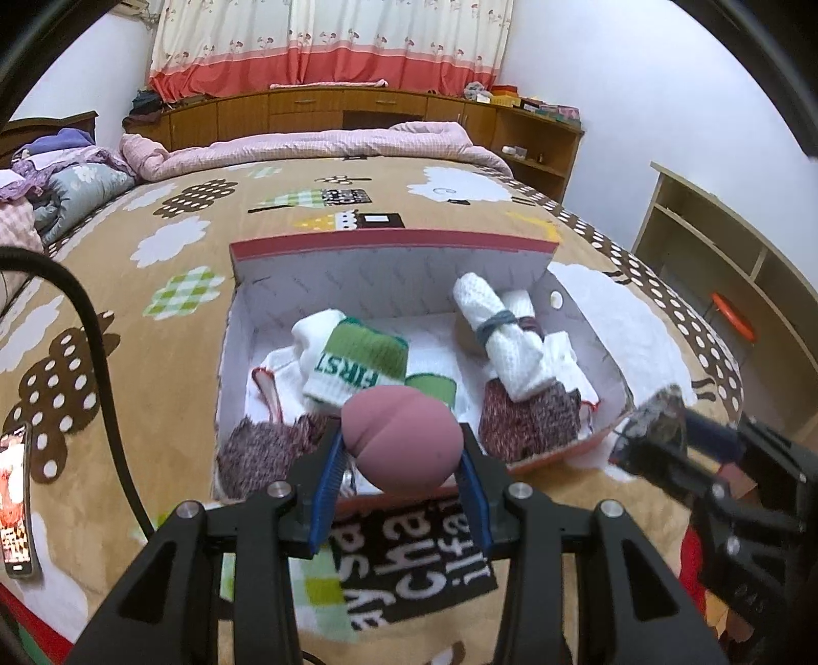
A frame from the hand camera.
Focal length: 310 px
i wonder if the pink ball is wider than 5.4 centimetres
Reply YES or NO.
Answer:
NO
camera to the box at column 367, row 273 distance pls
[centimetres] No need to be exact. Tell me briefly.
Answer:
The box at column 367, row 273 sits about 24 centimetres away.
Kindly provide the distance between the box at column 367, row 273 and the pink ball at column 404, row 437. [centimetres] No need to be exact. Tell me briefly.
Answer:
Looks like 17 centimetres.
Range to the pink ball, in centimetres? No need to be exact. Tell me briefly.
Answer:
9 centimetres from the camera.
